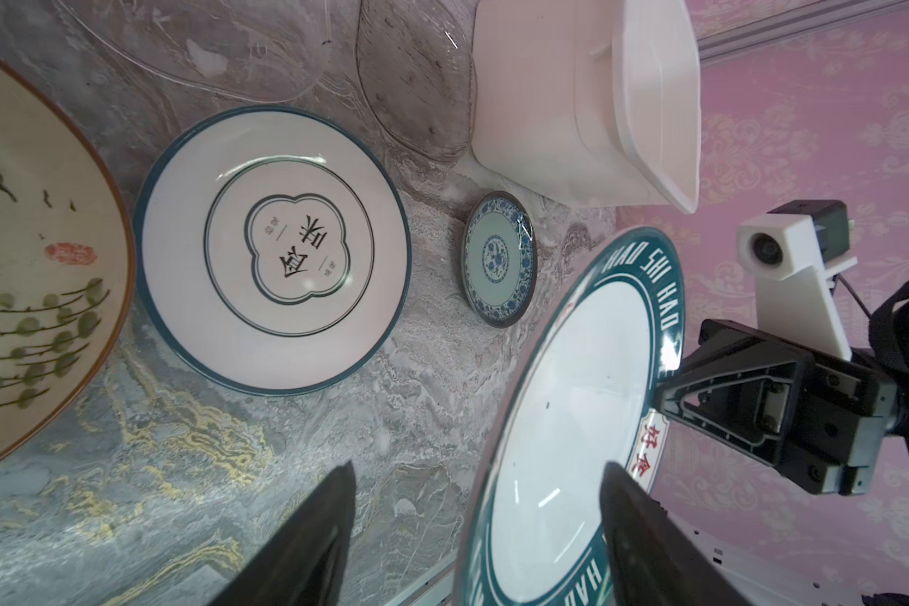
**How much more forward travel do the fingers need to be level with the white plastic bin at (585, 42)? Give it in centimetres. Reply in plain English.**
Estimated 29.8 centimeters.

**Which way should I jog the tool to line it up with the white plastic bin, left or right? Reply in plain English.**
Right for the white plastic bin.

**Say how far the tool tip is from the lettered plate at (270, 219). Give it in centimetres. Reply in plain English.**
22.5 centimeters in a straight line.

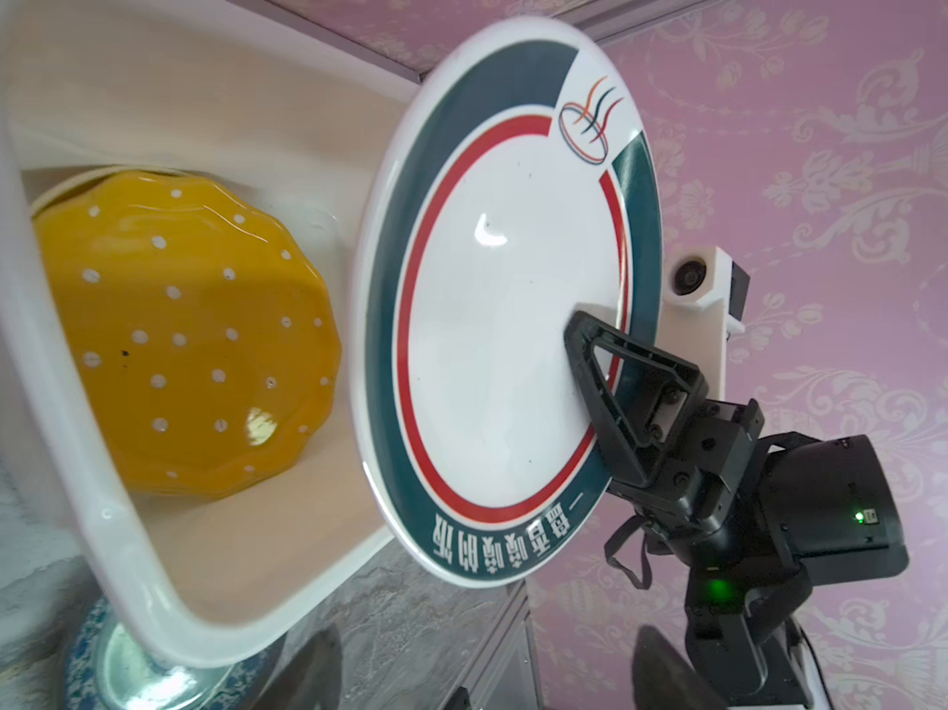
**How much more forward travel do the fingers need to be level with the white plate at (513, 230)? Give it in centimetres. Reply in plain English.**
Estimated 10.7 centimeters.

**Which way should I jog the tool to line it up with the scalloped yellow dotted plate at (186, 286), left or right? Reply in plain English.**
Left for the scalloped yellow dotted plate at (186, 286).

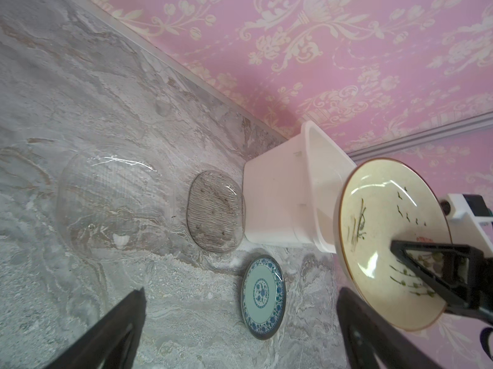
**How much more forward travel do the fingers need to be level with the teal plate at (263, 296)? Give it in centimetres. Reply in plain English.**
Estimated 24.1 centimeters.

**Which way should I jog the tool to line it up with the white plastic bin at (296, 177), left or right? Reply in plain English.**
Right for the white plastic bin.

